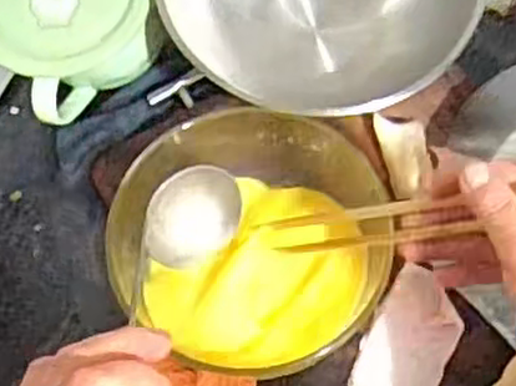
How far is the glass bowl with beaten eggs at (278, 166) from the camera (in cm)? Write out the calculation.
Edge pixels: (105, 252), (393, 252)
Real size ≈ 18.7 cm
Size in pixels = 393 - 105 = 288 px
Focal length ≈ 850 px
Depth = focal length · real size / size in pixels = 850 · 18.7 / 288 = 55.2 cm
